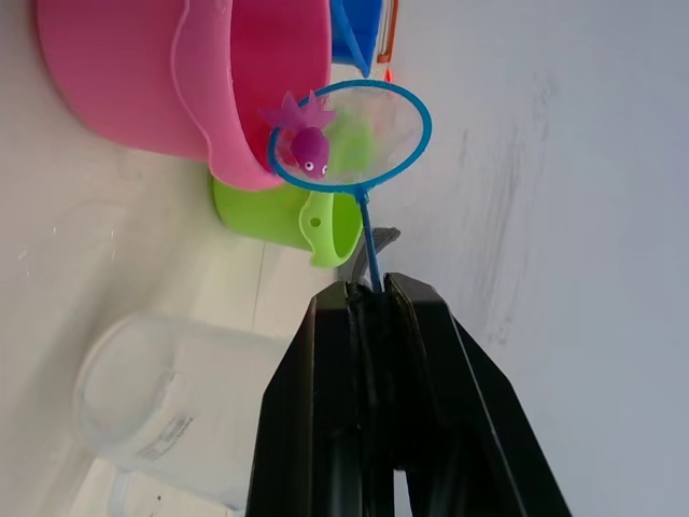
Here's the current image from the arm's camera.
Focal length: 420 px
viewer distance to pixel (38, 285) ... 19.3 cm
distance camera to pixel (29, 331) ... 19.3 cm
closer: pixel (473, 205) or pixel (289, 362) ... pixel (289, 362)
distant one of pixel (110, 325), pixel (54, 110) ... pixel (110, 325)
